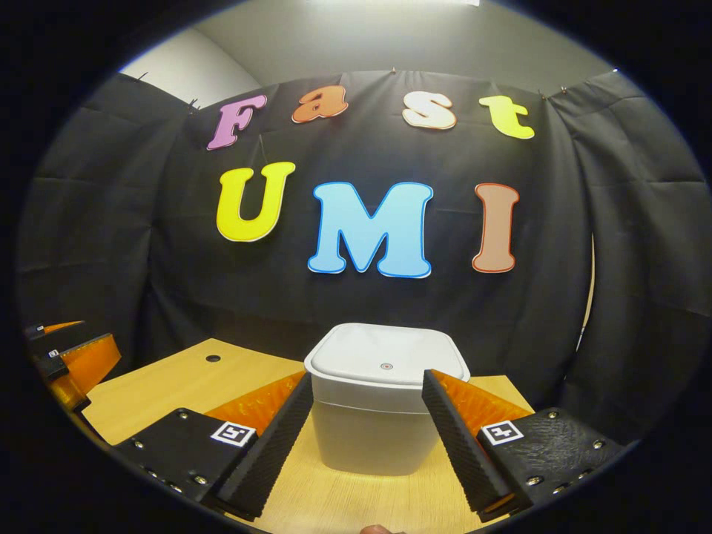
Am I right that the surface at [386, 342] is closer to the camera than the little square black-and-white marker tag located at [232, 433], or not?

Nope.

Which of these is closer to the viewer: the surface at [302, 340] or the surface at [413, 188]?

The surface at [413, 188].

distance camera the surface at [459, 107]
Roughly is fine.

Around 23 inches.

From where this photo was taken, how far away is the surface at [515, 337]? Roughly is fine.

Around 24 inches.

